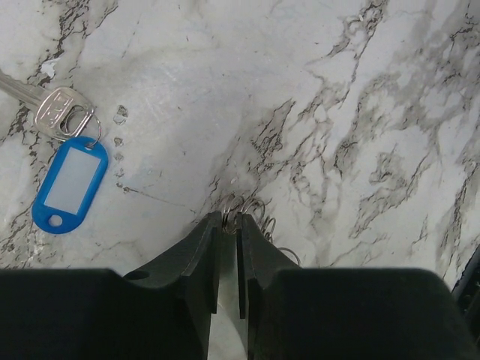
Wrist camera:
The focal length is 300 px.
Question: Longest visible extent of the blue tag at (69, 187)?
Answer: I'd say 1.9in.

